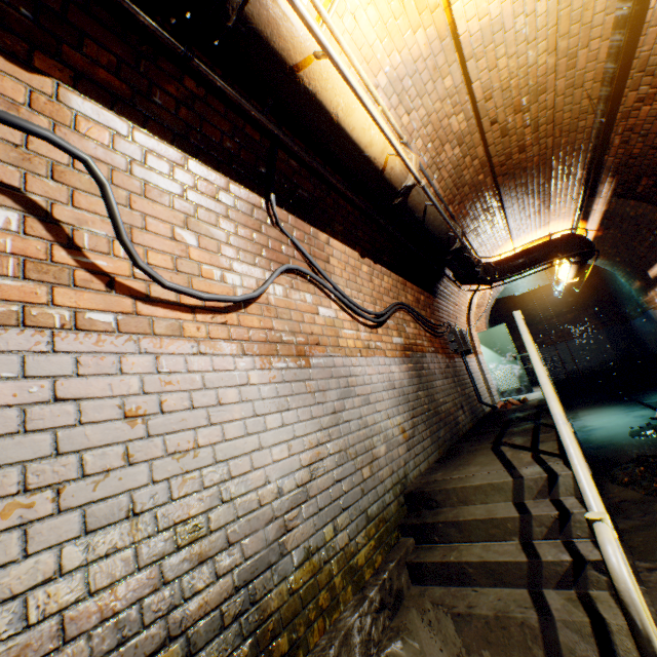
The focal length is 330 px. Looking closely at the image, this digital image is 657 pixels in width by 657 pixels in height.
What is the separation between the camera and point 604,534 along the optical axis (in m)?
1.06

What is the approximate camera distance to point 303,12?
1.49 metres

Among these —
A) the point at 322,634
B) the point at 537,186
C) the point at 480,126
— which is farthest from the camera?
the point at 537,186

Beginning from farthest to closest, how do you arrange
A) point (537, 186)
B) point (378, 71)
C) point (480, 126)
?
point (537, 186), point (480, 126), point (378, 71)

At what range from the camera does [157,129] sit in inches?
71.0

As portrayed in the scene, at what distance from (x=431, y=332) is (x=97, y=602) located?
5.47 meters

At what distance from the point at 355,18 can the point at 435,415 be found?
170 inches

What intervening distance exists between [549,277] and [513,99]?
30.6 ft

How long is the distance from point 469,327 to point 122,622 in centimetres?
895

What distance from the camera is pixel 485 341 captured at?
10.2 m

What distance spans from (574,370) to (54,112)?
1789cm

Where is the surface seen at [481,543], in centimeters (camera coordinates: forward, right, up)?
(240, 112, -157)

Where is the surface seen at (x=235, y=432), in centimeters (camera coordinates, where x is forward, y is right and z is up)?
(176, -50, -56)

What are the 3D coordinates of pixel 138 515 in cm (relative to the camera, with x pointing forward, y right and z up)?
(127, -73, -72)

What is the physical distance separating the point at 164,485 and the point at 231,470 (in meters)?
0.35

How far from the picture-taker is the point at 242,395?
6.18ft

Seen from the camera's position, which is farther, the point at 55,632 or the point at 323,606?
the point at 323,606

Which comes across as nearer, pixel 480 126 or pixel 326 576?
pixel 326 576

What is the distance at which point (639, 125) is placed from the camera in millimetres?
4504

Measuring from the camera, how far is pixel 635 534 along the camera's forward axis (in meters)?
3.16

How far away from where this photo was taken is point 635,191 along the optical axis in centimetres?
600

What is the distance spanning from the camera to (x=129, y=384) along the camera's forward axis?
1403 millimetres
